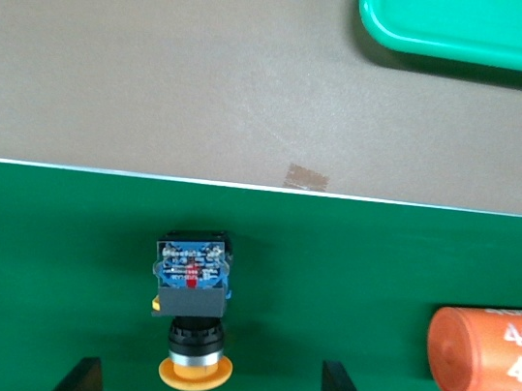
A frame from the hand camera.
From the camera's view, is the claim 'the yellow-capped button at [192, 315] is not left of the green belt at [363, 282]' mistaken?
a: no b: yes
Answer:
b: yes
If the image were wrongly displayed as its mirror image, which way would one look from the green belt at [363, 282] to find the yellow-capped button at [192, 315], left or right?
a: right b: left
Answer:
a: right
